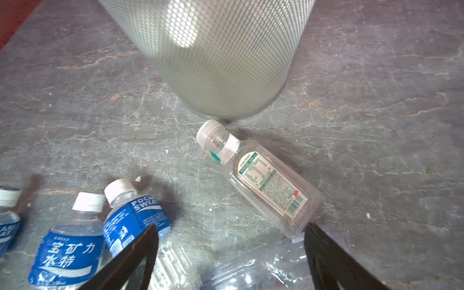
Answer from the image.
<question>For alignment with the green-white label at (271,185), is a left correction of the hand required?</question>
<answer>No.</answer>
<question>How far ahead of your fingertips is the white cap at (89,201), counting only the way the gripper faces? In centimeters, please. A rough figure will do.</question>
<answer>About 10 centimeters.</answer>
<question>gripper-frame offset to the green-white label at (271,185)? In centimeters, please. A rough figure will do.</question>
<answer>Right by 5 centimeters, down by 3 centimeters, forward by 7 centimeters.</answer>
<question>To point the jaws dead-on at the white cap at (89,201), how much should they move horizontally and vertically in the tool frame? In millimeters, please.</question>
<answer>Left by 180 millimeters, down by 75 millimeters.</answer>
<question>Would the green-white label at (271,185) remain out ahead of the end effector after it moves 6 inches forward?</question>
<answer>No.</answer>
